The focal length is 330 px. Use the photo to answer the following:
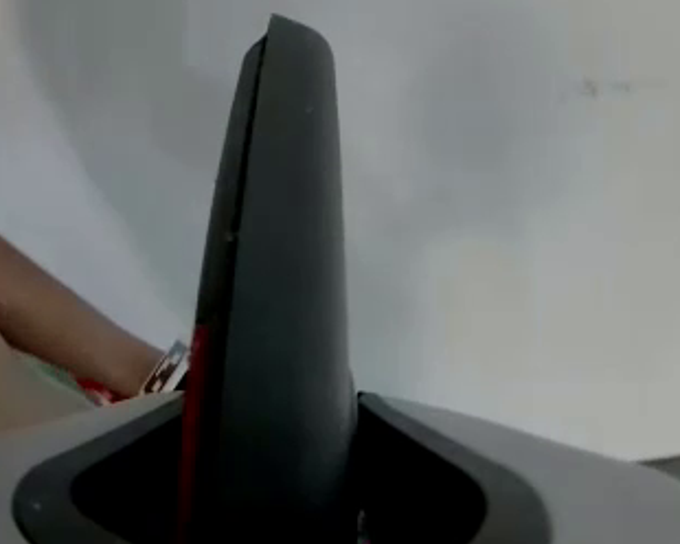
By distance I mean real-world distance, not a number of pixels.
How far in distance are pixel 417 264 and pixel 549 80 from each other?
272mm

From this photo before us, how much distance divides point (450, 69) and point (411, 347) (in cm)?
44.7

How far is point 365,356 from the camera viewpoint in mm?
644

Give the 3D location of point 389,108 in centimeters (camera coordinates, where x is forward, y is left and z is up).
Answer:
(32.3, -5.5, 16.9)

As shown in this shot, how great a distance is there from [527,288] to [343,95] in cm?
34.9

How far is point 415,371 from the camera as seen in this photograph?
0.64 metres

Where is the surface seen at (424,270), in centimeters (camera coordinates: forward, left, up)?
(46.2, -11.8, 0.1)

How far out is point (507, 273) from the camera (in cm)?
43.0

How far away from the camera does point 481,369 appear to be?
0.58 m

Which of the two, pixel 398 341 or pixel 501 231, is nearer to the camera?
pixel 501 231

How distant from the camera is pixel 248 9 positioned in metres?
0.27

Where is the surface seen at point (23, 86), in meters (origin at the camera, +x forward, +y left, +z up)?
(0.384, 0.575, 0.333)

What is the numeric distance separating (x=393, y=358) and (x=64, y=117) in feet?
2.44

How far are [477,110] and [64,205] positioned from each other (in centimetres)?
81.2

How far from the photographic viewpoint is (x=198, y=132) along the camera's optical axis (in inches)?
15.43

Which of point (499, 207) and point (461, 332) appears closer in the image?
point (499, 207)

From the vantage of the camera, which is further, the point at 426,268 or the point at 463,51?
the point at 426,268

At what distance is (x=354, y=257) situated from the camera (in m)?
0.48

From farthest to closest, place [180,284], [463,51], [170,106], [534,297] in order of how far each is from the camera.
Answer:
[180,284], [534,297], [170,106], [463,51]

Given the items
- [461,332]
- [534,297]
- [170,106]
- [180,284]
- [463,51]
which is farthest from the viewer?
[180,284]

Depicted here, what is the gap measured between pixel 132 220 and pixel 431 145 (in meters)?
0.54

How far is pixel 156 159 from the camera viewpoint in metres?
0.44

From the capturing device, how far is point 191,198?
1.560ft
